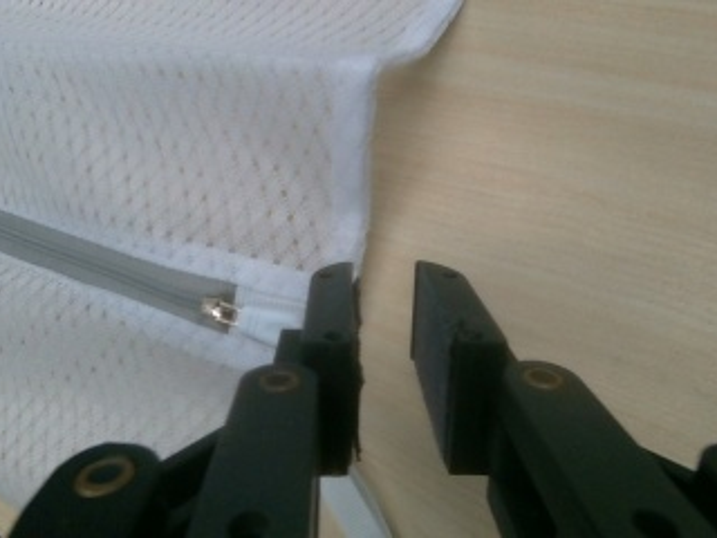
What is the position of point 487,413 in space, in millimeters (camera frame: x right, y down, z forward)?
(20, 22, 76)

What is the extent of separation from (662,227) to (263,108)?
0.385ft

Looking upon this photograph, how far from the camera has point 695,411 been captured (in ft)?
0.398

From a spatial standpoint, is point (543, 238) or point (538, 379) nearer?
point (538, 379)

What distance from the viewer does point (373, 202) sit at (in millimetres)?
152

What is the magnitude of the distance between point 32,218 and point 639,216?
219 mm

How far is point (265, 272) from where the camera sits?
15.9 centimetres

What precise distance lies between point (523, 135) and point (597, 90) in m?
0.023

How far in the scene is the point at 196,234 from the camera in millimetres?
169

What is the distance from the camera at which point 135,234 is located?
0.176 meters

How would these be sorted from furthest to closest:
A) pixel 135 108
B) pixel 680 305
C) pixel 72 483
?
pixel 135 108 > pixel 680 305 > pixel 72 483

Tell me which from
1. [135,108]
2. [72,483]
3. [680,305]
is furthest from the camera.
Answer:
[135,108]

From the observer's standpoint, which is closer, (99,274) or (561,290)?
(561,290)

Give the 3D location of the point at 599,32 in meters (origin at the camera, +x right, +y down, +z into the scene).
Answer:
(0.070, -0.069, 0.143)

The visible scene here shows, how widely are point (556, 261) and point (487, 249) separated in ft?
0.062

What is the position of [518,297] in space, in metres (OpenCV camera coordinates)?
(0.045, 0.008, 0.138)

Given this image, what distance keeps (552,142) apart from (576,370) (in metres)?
0.064

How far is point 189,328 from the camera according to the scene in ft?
0.538

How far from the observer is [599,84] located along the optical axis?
0.141 m

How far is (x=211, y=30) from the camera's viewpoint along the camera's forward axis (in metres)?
0.178

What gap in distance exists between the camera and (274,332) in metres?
0.150

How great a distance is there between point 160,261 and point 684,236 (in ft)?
0.530

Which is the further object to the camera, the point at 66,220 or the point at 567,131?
the point at 66,220
